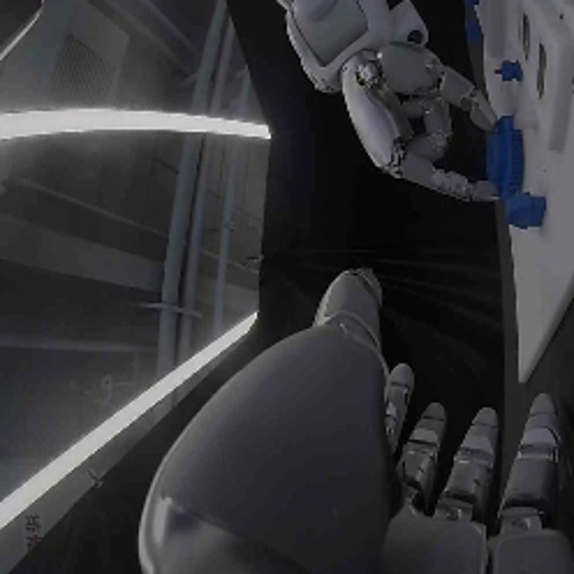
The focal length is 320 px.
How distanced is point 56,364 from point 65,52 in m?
1.813

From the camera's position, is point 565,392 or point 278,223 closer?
point 565,392

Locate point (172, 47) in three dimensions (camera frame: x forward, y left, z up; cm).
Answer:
(271.9, 115.9, 187.9)

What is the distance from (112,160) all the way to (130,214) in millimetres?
362

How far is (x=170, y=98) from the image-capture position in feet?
9.078

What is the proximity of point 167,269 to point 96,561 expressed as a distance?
2011 mm

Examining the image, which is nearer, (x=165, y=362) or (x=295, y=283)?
(x=295, y=283)

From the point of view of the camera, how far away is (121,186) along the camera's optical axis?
2.249 metres

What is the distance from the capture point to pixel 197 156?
269.7cm

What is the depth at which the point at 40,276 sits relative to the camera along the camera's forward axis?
1755 mm

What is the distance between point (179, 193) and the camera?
8.433 feet

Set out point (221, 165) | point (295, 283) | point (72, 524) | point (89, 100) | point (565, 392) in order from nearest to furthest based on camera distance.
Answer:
1. point (565, 392)
2. point (72, 524)
3. point (295, 283)
4. point (89, 100)
5. point (221, 165)

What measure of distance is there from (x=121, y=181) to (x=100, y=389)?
125.9 centimetres

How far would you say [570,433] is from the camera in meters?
0.096

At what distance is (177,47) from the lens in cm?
276.7

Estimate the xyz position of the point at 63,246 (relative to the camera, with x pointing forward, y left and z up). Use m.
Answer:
(1.890, 1.534, 0.233)

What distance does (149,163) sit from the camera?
2446 mm

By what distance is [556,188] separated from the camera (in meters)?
0.112

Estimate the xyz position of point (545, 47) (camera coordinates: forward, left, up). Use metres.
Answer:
(0.090, -0.104, 0.082)

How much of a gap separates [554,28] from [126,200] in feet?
8.626

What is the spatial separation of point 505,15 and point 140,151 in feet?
8.821

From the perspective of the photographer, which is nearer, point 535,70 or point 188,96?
point 535,70

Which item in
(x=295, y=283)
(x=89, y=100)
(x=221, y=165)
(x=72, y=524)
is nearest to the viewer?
(x=72, y=524)
